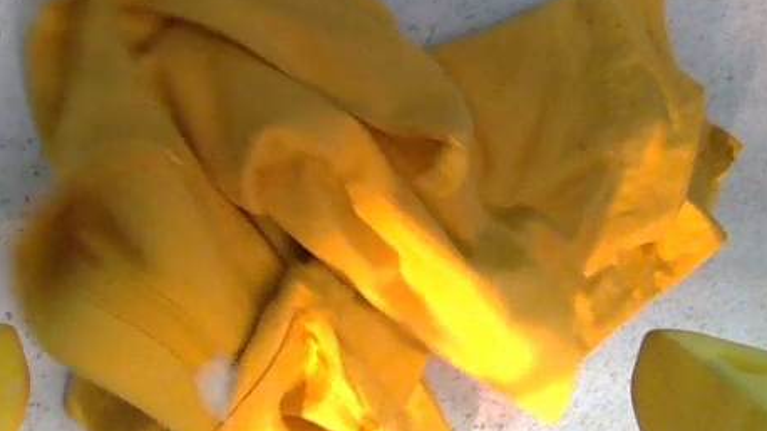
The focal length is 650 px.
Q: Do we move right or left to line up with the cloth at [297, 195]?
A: left
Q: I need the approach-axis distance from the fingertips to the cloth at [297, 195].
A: 12.8 centimetres
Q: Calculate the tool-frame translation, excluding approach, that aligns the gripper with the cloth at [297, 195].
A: left: 1.1 centimetres / down: 5.6 centimetres
